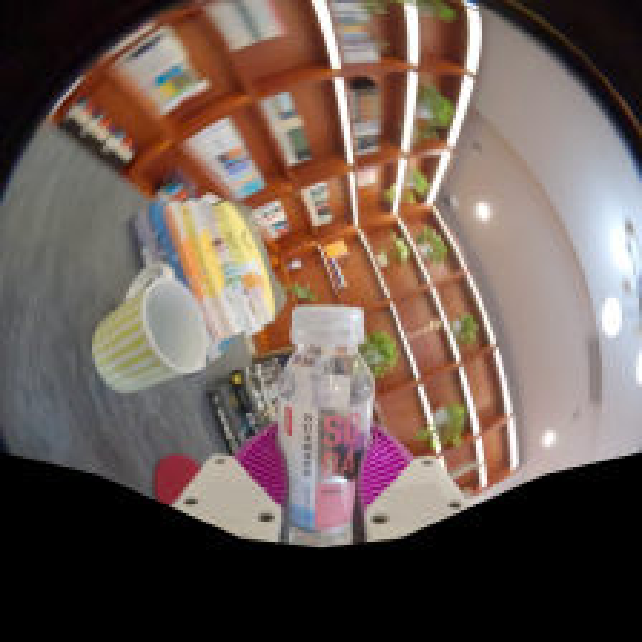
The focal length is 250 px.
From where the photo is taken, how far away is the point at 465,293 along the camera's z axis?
2.288m

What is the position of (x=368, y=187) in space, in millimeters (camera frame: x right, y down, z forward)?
(432, -1250, 2115)

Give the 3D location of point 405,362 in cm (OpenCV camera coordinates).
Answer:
(79.2, 41.0, 228.5)

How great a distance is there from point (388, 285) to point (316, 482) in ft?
8.090

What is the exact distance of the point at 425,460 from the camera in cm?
8.7

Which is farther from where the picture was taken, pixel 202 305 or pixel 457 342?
pixel 457 342

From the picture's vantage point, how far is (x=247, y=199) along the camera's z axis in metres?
1.572

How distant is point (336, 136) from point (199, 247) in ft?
5.350

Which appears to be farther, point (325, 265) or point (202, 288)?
point (325, 265)

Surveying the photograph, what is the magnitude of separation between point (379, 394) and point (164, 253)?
220.8 centimetres

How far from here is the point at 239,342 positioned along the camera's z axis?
47.7 cm

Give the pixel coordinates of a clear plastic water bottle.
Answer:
(325, 402)

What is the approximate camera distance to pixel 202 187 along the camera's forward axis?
136.8 centimetres

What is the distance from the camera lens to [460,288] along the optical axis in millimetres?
2305

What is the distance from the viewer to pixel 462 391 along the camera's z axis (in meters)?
2.168

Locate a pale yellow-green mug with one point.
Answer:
(150, 331)

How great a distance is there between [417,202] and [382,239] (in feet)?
1.946

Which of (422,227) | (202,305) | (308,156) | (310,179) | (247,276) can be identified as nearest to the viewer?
(202,305)

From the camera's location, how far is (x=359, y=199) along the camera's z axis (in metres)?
2.274
